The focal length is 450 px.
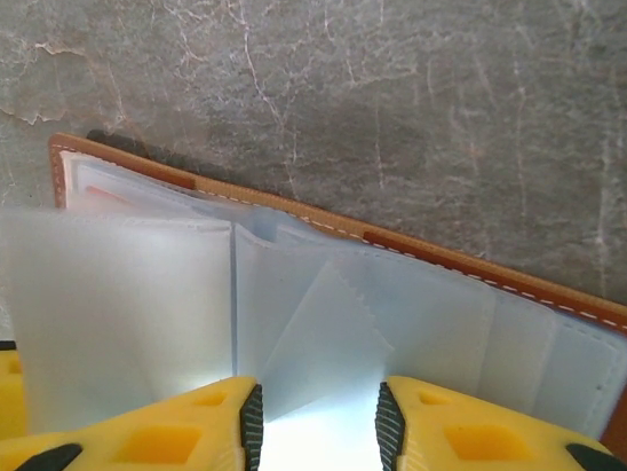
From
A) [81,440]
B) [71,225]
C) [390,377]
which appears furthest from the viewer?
[71,225]

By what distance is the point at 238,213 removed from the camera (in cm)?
10.1

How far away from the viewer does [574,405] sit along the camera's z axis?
0.250 feet

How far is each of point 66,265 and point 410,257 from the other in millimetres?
84

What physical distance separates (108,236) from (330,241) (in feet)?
0.183

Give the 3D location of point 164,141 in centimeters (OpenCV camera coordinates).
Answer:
(-3.8, -2.4, 11.5)

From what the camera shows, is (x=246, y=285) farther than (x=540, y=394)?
Yes

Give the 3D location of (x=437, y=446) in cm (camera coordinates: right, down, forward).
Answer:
(1.8, 3.0, 6.3)

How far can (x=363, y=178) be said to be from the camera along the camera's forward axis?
8.8 cm

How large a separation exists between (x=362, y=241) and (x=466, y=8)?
1.78 inches

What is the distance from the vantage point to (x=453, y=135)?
0.076 meters

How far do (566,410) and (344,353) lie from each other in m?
0.041

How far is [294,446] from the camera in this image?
10.5 centimetres

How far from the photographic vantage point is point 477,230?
79 millimetres

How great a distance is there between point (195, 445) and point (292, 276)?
3.6 cm

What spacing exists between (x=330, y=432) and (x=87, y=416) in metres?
0.069

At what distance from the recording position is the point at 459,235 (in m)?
0.081

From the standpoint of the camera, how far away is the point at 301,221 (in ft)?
0.320

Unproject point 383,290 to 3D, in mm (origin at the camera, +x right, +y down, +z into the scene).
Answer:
(13, 10, 86)

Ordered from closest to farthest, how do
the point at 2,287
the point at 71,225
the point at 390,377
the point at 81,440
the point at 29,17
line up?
1. the point at 81,440
2. the point at 390,377
3. the point at 71,225
4. the point at 29,17
5. the point at 2,287

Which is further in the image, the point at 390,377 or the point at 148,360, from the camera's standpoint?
the point at 148,360

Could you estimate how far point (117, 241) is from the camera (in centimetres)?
10.8

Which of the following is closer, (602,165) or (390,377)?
(602,165)
